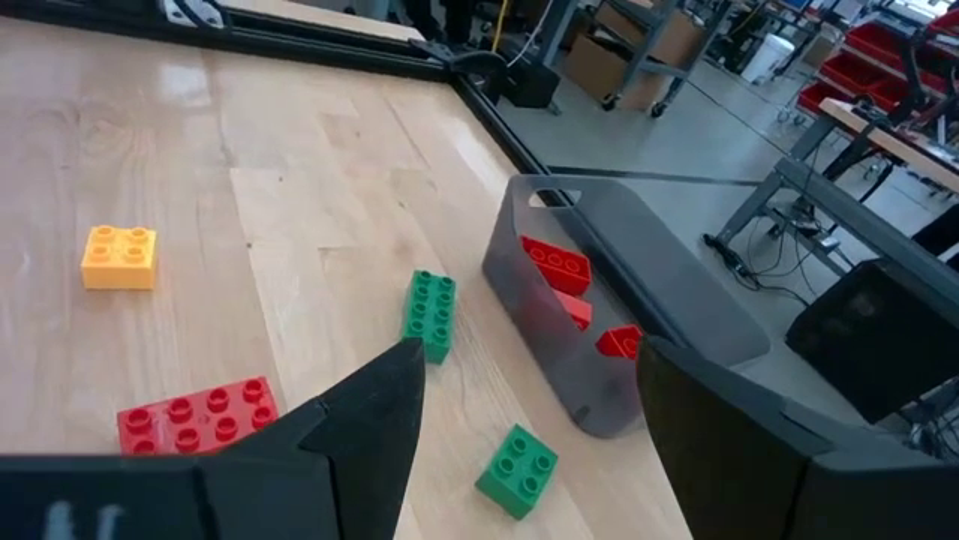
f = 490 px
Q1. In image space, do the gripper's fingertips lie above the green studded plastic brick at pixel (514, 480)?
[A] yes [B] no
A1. A

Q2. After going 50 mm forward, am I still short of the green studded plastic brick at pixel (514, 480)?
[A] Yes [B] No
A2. A

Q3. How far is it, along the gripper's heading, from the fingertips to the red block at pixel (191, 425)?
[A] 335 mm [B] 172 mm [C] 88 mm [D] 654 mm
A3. C

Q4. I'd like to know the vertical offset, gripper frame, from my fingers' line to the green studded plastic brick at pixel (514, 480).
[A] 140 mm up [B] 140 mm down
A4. B

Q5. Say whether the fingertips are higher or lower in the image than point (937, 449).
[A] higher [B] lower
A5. A

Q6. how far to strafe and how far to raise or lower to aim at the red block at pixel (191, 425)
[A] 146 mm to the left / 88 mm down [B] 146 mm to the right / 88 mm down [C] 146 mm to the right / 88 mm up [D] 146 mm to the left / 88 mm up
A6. A

